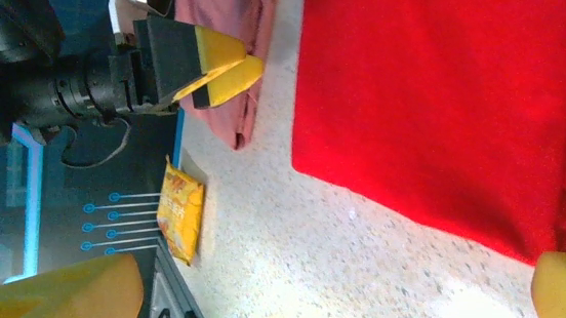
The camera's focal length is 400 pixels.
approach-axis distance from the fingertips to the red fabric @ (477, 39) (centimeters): 15
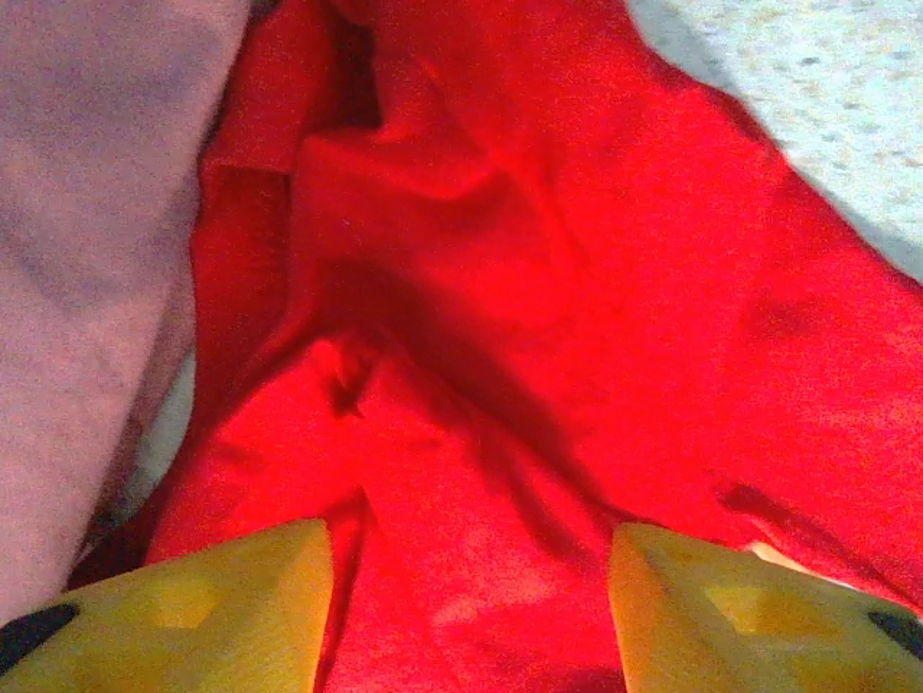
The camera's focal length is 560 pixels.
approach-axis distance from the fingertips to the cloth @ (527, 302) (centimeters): 8
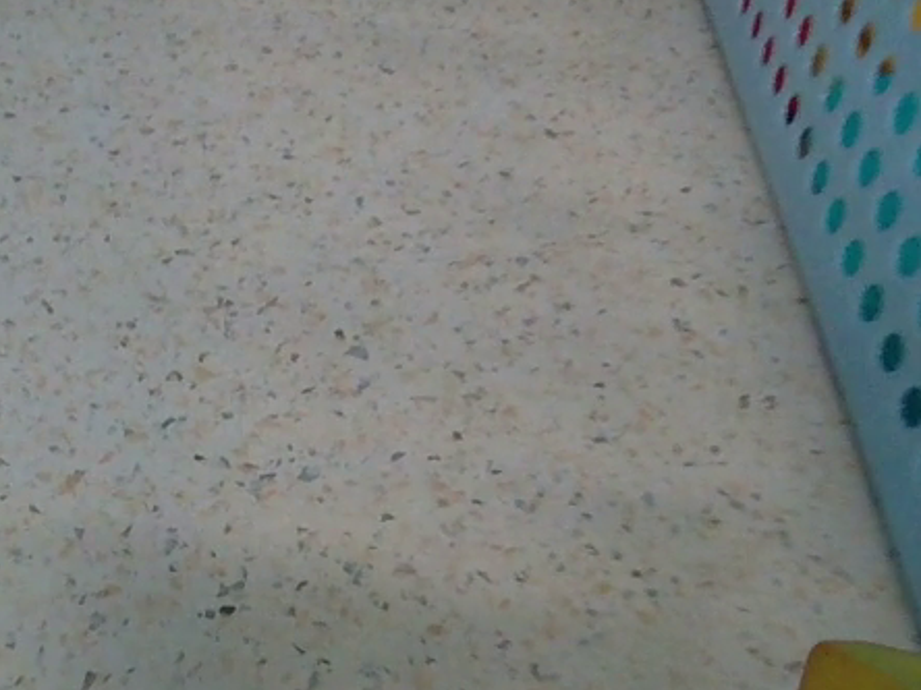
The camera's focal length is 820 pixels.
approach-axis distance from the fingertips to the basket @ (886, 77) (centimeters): 14
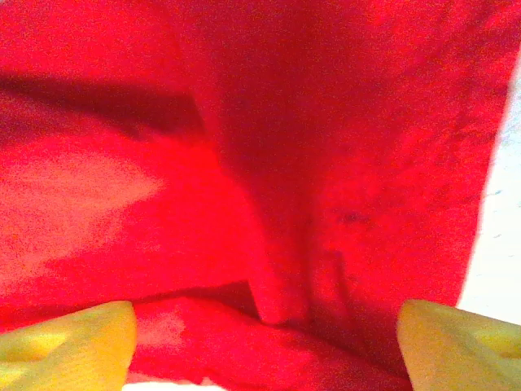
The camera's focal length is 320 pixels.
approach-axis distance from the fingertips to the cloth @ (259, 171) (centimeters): 9
